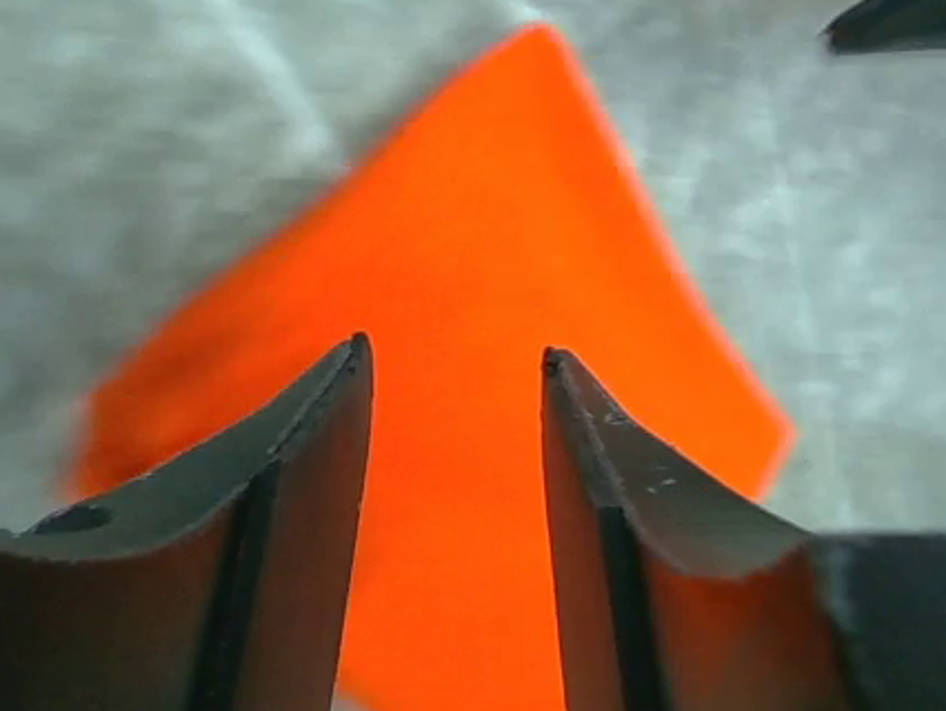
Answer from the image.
How far away from the fingertips is the orange cloth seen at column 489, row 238?

14 centimetres.

